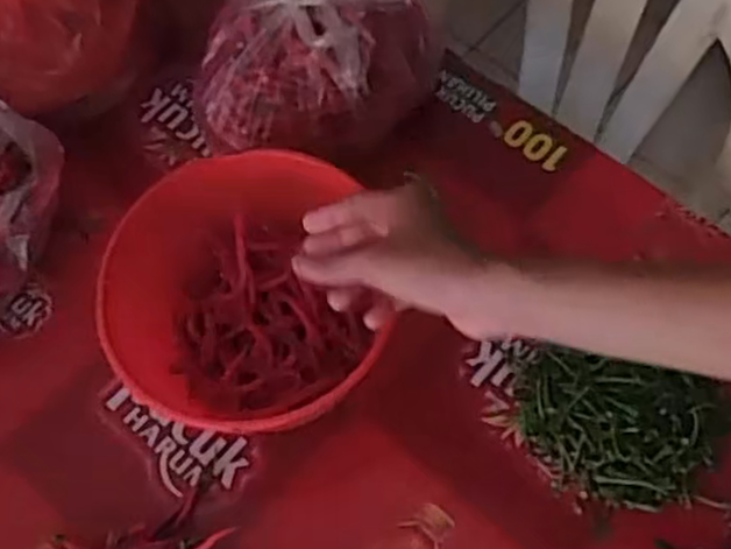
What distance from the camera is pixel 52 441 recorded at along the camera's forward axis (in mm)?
767

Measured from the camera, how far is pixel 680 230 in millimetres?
814

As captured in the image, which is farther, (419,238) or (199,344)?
(199,344)

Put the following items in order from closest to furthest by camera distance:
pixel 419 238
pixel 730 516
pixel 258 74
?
pixel 419 238 < pixel 730 516 < pixel 258 74

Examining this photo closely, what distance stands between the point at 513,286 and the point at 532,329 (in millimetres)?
31

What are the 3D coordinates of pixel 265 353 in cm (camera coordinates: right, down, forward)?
(-8.2, 6.5, 71.5)

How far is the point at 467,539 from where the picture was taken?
0.718 m

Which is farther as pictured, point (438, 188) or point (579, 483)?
point (438, 188)

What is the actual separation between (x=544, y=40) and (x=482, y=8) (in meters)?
0.801

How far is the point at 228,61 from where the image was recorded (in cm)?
79.0

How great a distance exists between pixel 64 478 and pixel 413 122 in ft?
1.540

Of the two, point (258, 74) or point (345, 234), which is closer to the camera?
point (345, 234)

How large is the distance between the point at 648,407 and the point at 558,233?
20.1 centimetres

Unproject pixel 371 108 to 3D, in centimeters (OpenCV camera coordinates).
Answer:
(0.6, -15.5, 81.7)

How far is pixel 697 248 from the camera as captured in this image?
2.646ft

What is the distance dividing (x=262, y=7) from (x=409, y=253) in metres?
0.381

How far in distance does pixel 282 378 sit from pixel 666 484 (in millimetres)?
323

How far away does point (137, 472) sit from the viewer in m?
0.743

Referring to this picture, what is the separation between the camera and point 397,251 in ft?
1.685

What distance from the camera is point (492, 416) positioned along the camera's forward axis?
74.9 centimetres

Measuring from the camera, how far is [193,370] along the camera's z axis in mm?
752

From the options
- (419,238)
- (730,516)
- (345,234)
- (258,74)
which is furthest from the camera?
(258,74)

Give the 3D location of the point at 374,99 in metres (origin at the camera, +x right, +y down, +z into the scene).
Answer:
(0.008, -0.161, 0.806)
